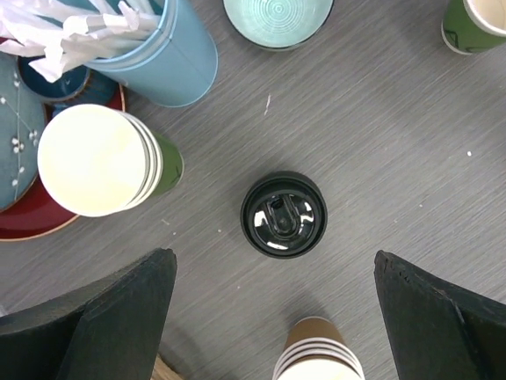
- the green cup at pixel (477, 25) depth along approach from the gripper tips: 21.8cm
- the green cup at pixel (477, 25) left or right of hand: Right
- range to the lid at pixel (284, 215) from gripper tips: 19.2cm
